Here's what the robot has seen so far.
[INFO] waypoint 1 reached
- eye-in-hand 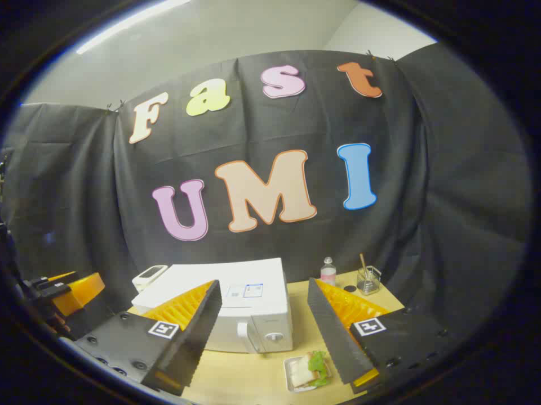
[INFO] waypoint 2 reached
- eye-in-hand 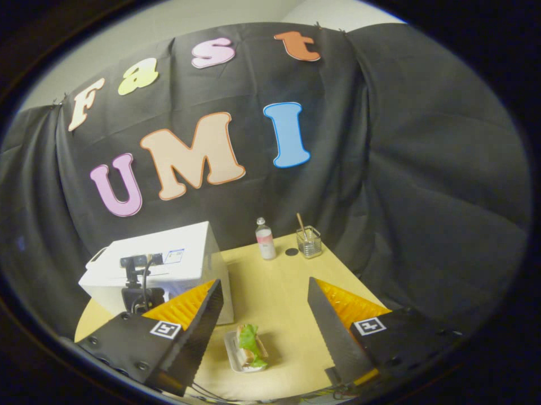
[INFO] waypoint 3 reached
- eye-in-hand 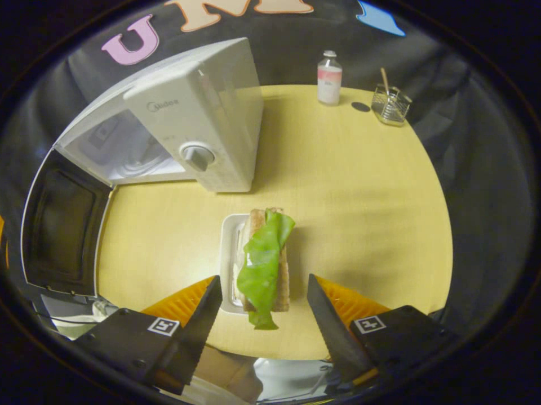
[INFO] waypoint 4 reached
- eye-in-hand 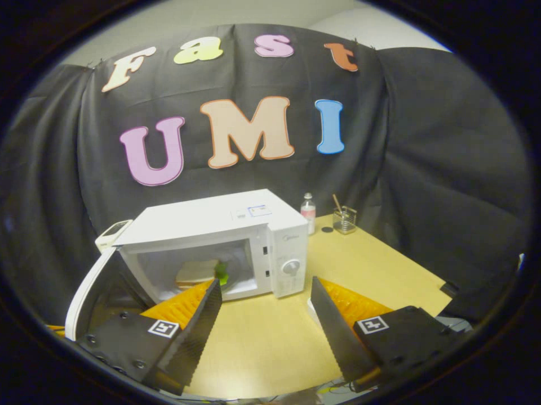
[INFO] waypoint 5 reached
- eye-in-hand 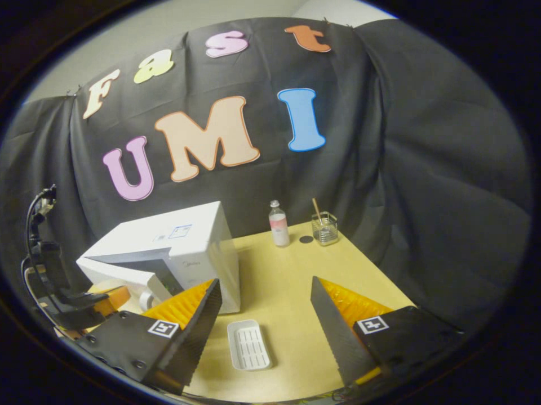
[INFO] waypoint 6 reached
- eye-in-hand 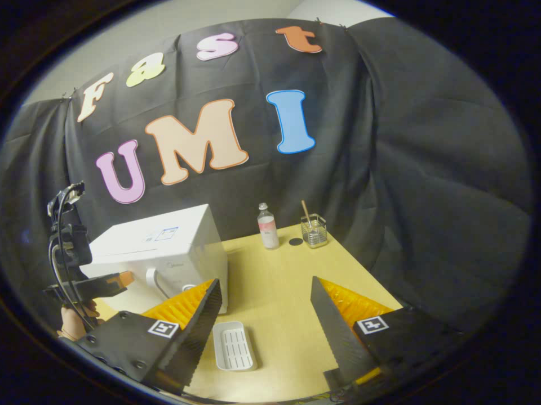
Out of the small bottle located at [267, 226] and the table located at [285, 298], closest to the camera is the table.
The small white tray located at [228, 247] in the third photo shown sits 25.0 centimetres from the camera.
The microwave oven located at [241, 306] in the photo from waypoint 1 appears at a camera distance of 34.3 centimetres.
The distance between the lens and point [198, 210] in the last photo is 50.5 centimetres.
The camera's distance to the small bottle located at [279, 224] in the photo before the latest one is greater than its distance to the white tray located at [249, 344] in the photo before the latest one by 37.3 centimetres.
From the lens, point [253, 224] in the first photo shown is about 72.8 centimetres away.
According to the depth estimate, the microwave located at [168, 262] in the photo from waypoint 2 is 35.6 centimetres from the camera.
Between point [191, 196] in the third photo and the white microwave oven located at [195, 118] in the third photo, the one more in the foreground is the white microwave oven located at [195, 118] in the third photo.
